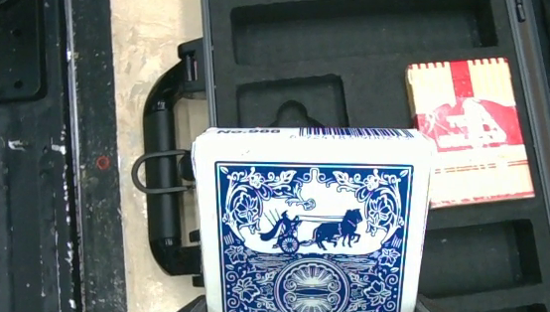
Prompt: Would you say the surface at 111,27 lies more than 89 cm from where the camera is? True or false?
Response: false

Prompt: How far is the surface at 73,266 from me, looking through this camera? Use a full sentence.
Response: By my estimate, the surface at 73,266 is 31 cm from the camera.

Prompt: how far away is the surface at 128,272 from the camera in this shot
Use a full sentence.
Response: In this image, the depth of the surface at 128,272 is roughly 31 cm.

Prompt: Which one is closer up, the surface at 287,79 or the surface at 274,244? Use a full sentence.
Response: From the camera's viewpoint, the closer of the surface at 287,79 and the surface at 274,244 is the surface at 274,244.

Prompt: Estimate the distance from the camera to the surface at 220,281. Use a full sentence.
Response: The z-distance from the camera to the surface at 220,281 is 13 cm.

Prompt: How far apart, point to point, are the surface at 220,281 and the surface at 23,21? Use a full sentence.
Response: As the crow flies, the surface at 220,281 to the surface at 23,21 is 31 cm.

